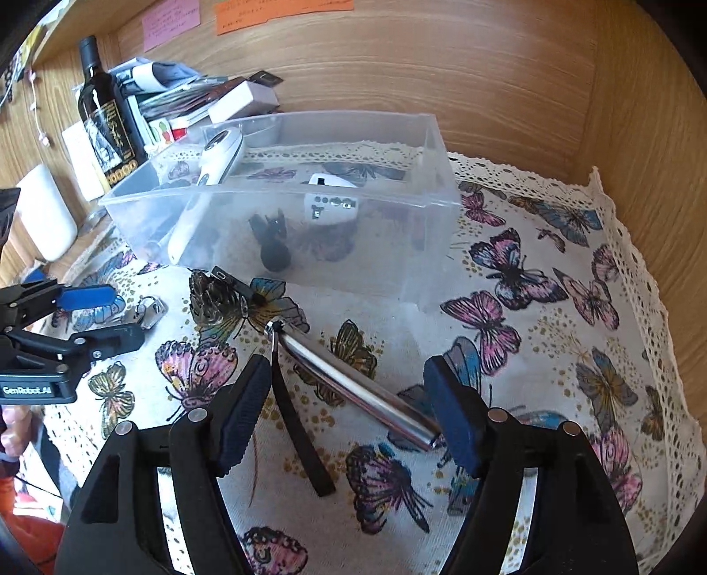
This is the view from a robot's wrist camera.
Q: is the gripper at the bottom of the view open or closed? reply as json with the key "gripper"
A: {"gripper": "open"}
Q: How far away does the white gadget at pixel (329, 199) sit from the point where this was shot? I need it in cm.
A: The depth of the white gadget at pixel (329, 199) is 11.5 cm.
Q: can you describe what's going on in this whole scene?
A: a gripper is reaching over a table covered with a lace-edged butterfly cloth, with a shiny metal tube between its fingers. behind that is a clear plastic bin with a few items in it, and there's a bottle and a stack of papers at the back left against a wooden wall. another gripper with blue tips pokes in from the left.
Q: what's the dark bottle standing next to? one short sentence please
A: the dark bottle is next to a pile of papers and books.
